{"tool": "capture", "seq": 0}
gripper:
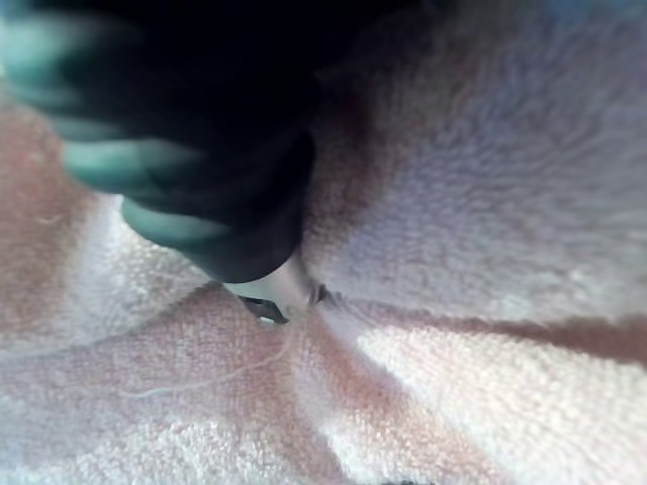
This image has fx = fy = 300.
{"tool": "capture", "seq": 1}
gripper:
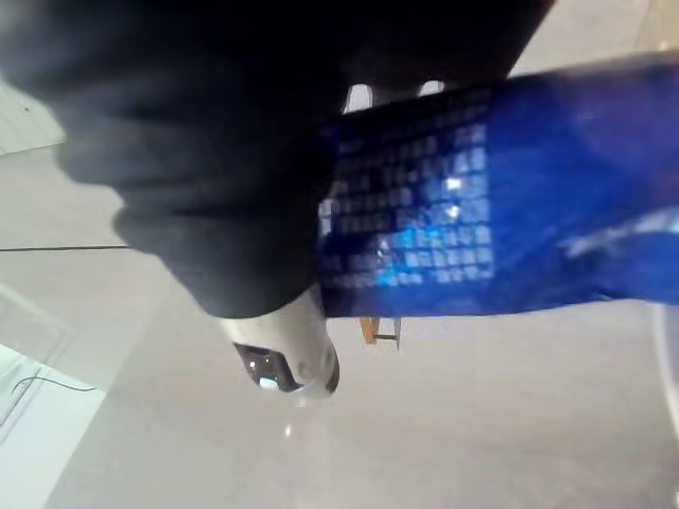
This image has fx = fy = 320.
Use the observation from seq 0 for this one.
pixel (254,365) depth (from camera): 3.6 inches
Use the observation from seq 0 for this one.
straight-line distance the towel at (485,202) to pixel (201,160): 1.8 inches
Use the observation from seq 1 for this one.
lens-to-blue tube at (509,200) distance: 2.7 inches
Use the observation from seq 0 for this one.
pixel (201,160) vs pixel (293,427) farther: pixel (293,427)
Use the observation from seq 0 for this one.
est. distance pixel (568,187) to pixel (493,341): 1.3 inches
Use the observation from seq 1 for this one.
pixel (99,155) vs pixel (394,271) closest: pixel (99,155)
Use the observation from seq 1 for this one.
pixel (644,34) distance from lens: 8.0 inches
